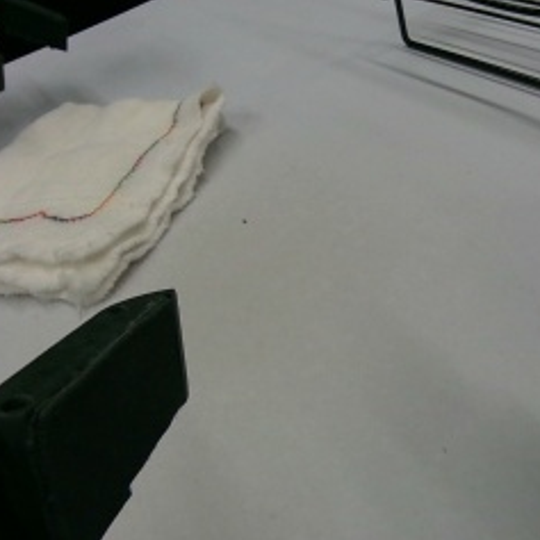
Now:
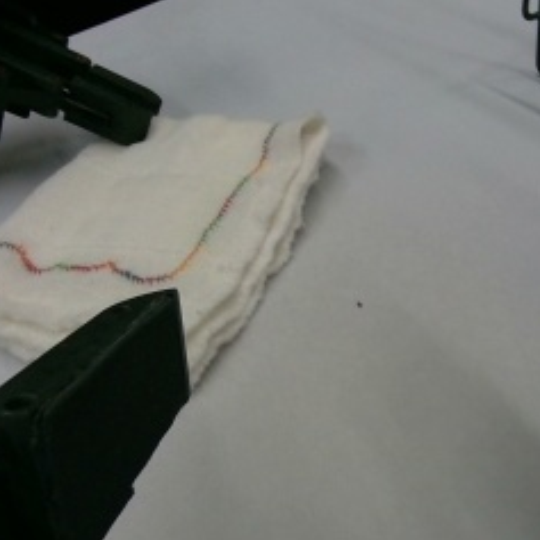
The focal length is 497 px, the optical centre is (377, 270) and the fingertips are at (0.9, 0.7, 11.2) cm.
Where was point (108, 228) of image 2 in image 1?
[39, 189]
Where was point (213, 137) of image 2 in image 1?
[131, 115]
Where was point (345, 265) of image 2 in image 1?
[236, 197]
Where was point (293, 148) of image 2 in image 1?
[195, 113]
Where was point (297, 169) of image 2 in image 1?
[198, 129]
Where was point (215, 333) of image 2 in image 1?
[126, 250]
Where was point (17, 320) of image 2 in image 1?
out of view
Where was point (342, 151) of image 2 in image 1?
[241, 118]
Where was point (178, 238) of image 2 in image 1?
[98, 187]
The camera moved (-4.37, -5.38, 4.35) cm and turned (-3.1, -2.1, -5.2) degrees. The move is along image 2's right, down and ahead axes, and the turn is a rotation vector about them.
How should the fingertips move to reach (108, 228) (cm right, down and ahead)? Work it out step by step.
Match in image 1: (39, 189)
Lens distortion: small
With the camera's turn undone = (39, 189) rotated by (3.1, 2.1, 5.2) degrees = (71, 134)
Shift in y = 134 − 228 = -94 px
Pixels from centre = 134 − 270 = -136 px
Depth = (focal length × move down − pixels from centre × move ahead) ÷ shift = (497 × (-5.38) − (-136) × 4.35) ÷ (-94) = (-2673.86 − (-591.6)) ÷ (-94) = -2082.26 ÷ (-94) = 22.2 cm
Right of the camera = (x − centre x) × depth ÷ focal length = (108 − 377) × 22.2 ÷ 497 = -12.0 cm
Down from the camera = (y − centre y) × depth ÷ focal length = (228 − 270) × 22.2 ÷ 497 = -1.9 cm
From the fingertips = (right, down, depth) − fingertips = (-12.0, -1.9, 22.2) − (0.9, 0.7, 11.2) = (-12.9, -2.6, 11.0) cm
Would closing now pinch that exact spot? no
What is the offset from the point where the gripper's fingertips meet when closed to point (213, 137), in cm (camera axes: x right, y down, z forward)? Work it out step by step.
Match in image 1: (131, 115)
Lens distortion: small
With the camera's turn undone = (131, 115) rotated by (3.1, 2.1, 5.2) degrees = (165, 67)
Shift in y = 67 − 137 = -70 px
Pixels from centre = 67 − 270 = -203 px
Depth = (focal length × move down − pixels from centre × move ahead) ÷ shift = (497 × (-5.38) − (-203) × 4.35) ÷ (-70) = (-2673.86 − (-883.05)) ÷ (-70) = -1790.81 ÷ (-70) = 25.6 cm
Right of the camera = (x − centre x) × depth ÷ focal length = (213 − 377) × 25.6 ÷ 497 = -8.4 cm
Down from the camera = (y − centre y) × depth ÷ focal length = (137 − 270) × 25.6 ÷ 497 = -6.9 cm
From the fingertips = (right, down, depth) − fingertips = (-8.4, -6.9, 25.6) − (0.9, 0.7, 11.2) = (-9.3, -7.6, 14.4) cm
Would closing now pinch that exact spot? no
